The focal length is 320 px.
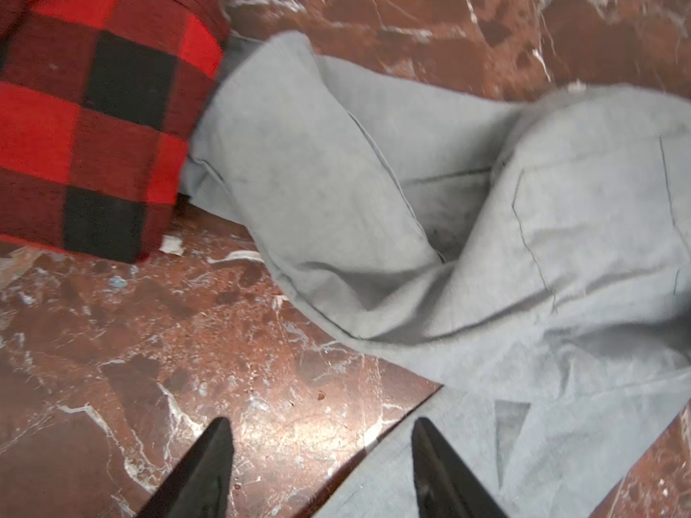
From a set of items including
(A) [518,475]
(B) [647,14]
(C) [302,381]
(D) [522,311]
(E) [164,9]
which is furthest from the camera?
(B) [647,14]

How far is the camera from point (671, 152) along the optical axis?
233mm

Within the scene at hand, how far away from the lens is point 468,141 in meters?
0.253

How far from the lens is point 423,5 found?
0.873ft

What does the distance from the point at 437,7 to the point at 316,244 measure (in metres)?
0.213

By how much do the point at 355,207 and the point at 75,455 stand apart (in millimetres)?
239

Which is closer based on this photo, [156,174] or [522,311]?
[156,174]

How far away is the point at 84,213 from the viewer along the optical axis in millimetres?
160

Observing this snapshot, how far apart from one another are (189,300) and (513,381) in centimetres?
22.5

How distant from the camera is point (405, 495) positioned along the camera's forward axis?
0.247 meters

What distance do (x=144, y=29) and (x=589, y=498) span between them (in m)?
0.432

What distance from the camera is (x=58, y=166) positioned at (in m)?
0.151

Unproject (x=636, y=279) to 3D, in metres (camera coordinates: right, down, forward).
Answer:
(0.185, 0.012, 0.221)

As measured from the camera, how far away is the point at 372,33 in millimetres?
256

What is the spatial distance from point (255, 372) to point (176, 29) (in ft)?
0.659

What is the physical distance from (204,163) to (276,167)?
0.160ft

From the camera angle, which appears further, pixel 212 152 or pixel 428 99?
pixel 428 99

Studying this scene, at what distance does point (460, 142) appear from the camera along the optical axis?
25.3 cm

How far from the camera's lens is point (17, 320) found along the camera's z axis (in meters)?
0.199

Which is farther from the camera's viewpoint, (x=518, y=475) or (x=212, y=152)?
(x=518, y=475)

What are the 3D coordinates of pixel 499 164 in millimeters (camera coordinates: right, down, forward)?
(109, -64, 240)

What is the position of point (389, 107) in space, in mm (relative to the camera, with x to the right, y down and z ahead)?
(32, -105, 240)

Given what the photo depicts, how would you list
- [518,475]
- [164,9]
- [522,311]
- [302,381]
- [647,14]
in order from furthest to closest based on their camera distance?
[647,14]
[518,475]
[302,381]
[522,311]
[164,9]
